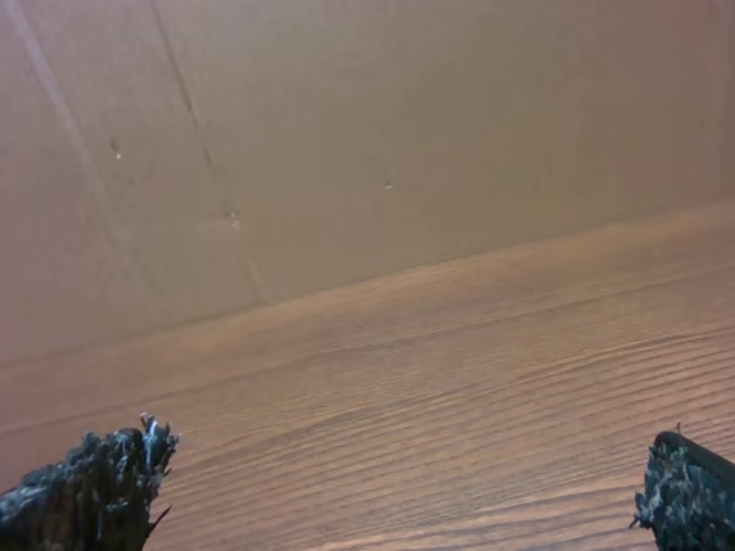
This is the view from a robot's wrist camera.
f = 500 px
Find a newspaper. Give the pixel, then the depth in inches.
no newspaper in this image

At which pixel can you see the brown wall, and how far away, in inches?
<380, 138>, 22.8 inches

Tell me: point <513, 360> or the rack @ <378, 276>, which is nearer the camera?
not found

